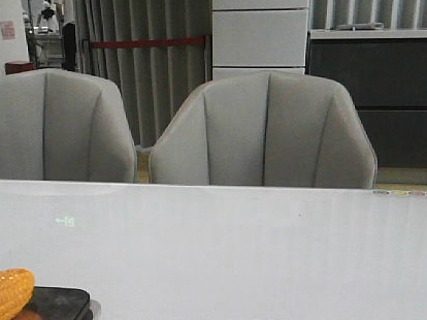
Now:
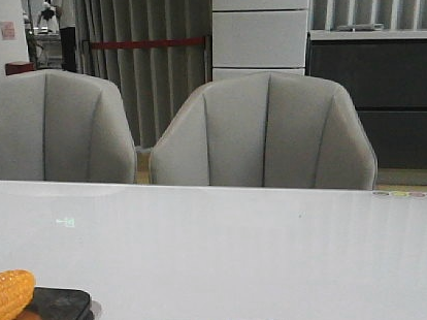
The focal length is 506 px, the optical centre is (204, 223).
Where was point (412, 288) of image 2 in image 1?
[411, 287]
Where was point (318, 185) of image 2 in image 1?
[317, 184]
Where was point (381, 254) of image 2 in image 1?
[380, 253]
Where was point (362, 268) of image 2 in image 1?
[362, 267]
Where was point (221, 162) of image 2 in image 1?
[221, 161]
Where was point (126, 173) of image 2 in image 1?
[126, 173]
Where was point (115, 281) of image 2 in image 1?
[114, 280]
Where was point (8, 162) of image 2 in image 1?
[8, 161]
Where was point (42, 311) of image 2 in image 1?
[41, 310]
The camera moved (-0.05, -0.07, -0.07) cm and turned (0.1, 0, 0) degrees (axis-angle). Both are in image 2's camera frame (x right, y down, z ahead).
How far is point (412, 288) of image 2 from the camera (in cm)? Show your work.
Match in image 1: (411, 287)
Lens distortion: small
Corrected for the turn = (411, 287) rotated by (-0.1, 0, 0) degrees = (411, 288)
Shift in x = 411 - 412 = -1 px, too small to triangulate
Depth ≈ 55.0 cm
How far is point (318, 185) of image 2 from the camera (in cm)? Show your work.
Match in image 1: (317, 184)
Lens distortion: small
Corrected for the turn = (317, 184) rotated by (-0.1, 0, 0) degrees = (317, 185)
Shift in x = 317 - 318 = -1 px, too small to triangulate
Depth ≈ 109.5 cm
